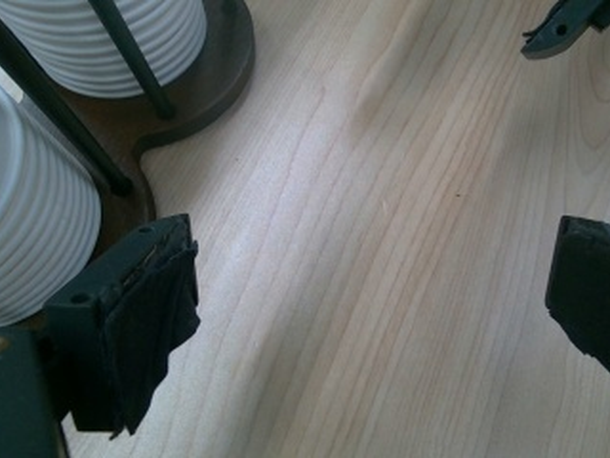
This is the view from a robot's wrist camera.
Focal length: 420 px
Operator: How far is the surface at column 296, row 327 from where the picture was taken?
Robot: roughly 16.2 centimetres
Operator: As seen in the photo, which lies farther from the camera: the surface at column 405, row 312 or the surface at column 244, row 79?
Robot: the surface at column 244, row 79
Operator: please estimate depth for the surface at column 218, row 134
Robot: roughly 19.1 centimetres
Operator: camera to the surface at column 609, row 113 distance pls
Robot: roughly 19.8 centimetres
